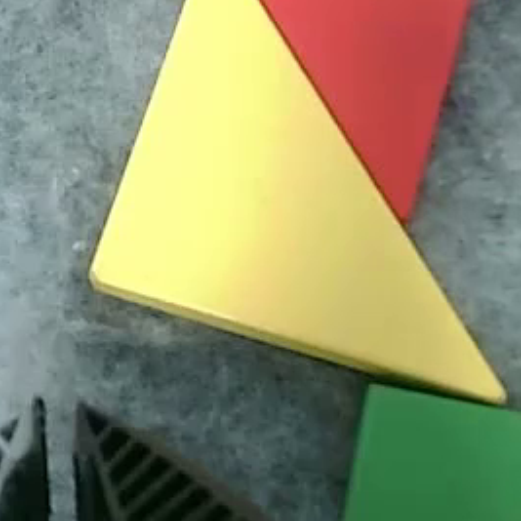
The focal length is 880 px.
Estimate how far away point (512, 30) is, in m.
0.15
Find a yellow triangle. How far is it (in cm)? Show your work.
Position in the image: (248, 225)
Opposite edges: (140, 304), (360, 166)
Apparent size = √((360 - 140)² + (304 - 166)²) = 260 px
True size ≈ 4.2 cm
Depth = focal length × true size / apparent size = 880 × 4.2 / 260 = 14.2 cm
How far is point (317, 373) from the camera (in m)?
0.14
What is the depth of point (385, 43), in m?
0.15
